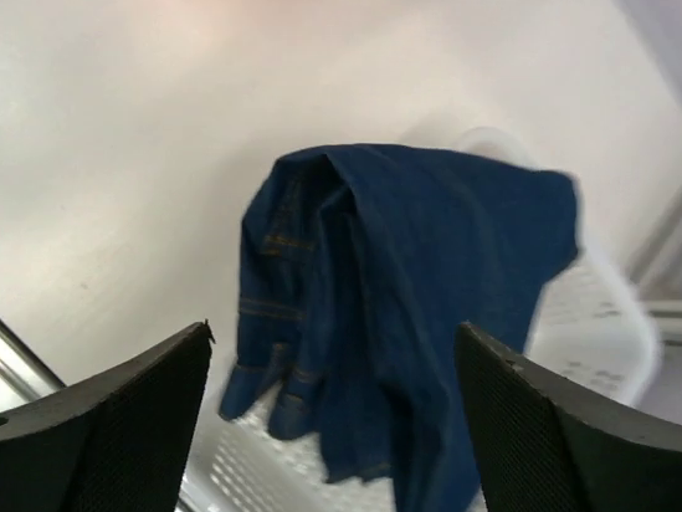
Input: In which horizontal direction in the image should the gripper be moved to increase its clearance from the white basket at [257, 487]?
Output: Right
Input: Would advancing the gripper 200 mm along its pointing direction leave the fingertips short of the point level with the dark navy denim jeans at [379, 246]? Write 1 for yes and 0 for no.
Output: 0
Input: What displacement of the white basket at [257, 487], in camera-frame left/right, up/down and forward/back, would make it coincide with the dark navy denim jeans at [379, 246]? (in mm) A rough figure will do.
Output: Right 81 mm / up 174 mm / back 121 mm
